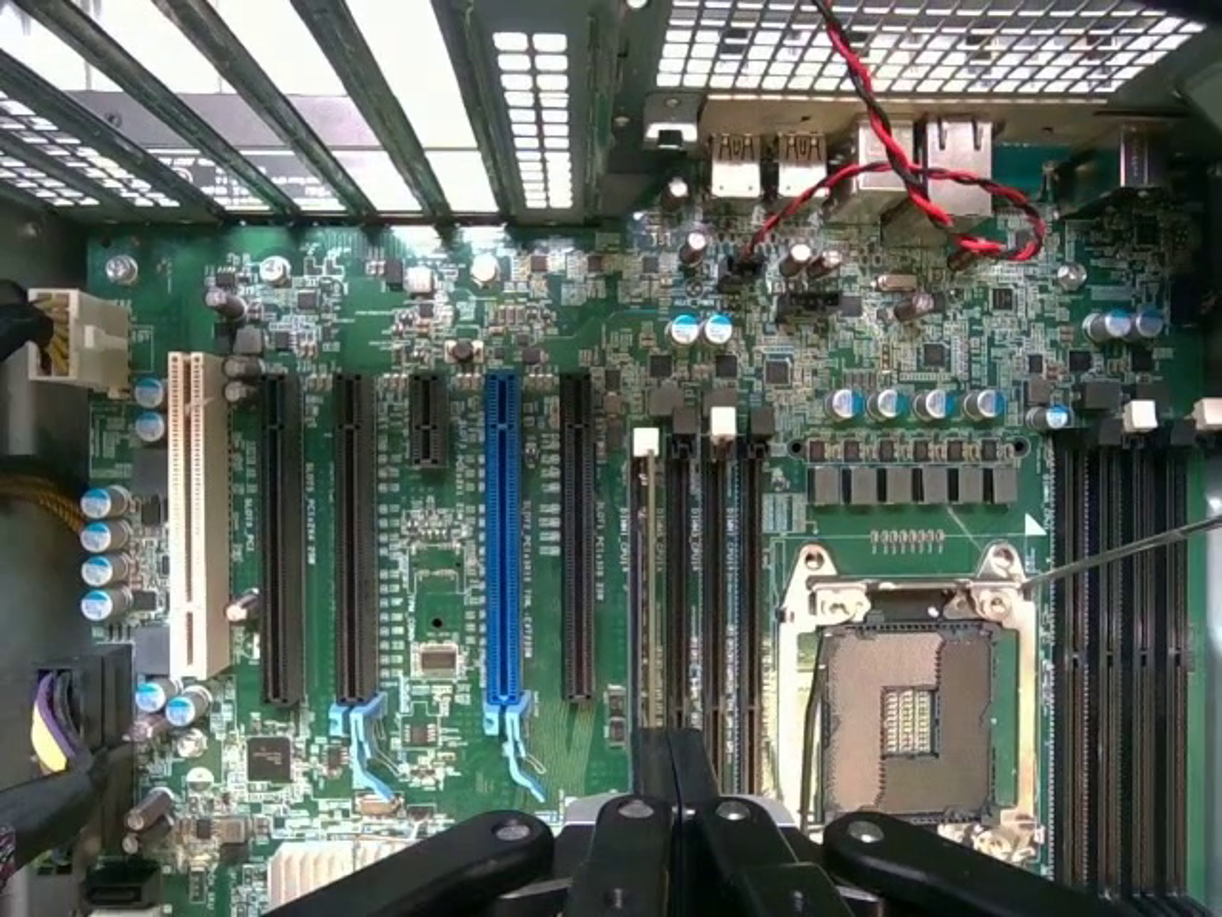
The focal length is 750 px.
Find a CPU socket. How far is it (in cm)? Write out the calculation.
Position in the image: (911, 717)
Endpoints: (775, 704), (1037, 701)
Size in pixels = sqrt((1037 - 775)^2 + (704 - 701)^2) = 262 px
Physical size: about 7.8 cm
Distance = focal length * physical size / size in pixels = 750 * 7.8 / 262 = 22.3 cm
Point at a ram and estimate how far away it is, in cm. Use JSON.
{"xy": [751, 577], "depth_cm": 21.1}
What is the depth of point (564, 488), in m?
0.20
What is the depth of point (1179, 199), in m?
0.22
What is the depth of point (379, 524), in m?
0.21
